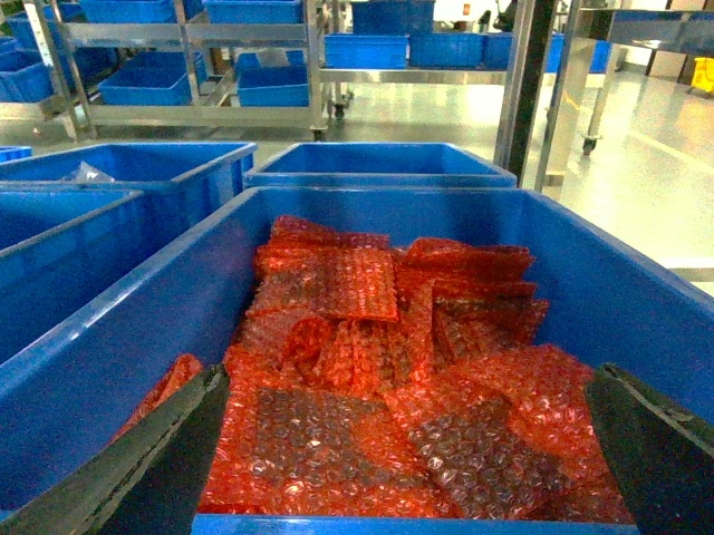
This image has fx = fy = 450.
- distance from camera to the surface at 566,237: 0.424 m
- deeper of the surface at 514,39 and the surface at 555,379: the surface at 514,39
- the surface at 245,504 camera depth: 0.196 m
